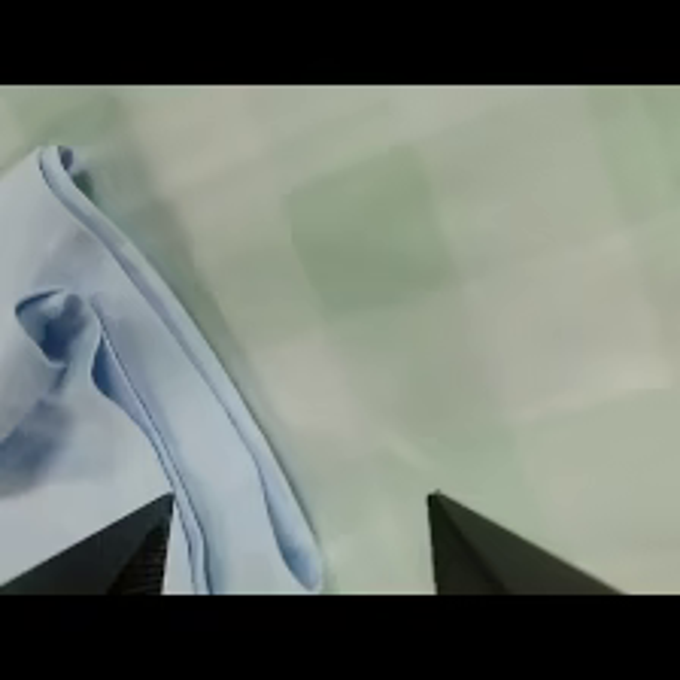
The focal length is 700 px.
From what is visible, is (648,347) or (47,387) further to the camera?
(47,387)

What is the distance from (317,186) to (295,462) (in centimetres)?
8.2

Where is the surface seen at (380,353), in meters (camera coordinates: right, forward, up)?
(0.024, 0.198, 0.007)

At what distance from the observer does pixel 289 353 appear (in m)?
0.210

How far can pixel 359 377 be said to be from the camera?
203 millimetres

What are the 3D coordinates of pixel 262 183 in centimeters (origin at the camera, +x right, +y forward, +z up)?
(-1.0, 20.3, 5.7)

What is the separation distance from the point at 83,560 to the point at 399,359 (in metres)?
0.099

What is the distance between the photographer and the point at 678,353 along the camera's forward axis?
6.59 inches

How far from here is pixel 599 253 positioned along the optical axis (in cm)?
16.9

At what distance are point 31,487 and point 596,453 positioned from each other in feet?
0.641

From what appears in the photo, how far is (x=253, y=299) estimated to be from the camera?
0.212m

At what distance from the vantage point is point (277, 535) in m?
0.224

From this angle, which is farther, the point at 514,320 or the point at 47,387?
the point at 47,387

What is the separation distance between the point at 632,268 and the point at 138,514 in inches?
5.32

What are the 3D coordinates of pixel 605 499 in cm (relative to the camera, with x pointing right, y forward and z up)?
(7.9, 17.8, -3.1)

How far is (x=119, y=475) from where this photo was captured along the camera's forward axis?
24.6cm

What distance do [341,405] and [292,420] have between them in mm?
16

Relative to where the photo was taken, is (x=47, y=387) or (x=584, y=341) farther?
(x=47, y=387)

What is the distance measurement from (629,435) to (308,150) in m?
0.114

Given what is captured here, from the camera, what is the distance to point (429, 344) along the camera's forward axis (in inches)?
7.55

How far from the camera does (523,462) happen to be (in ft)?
0.615
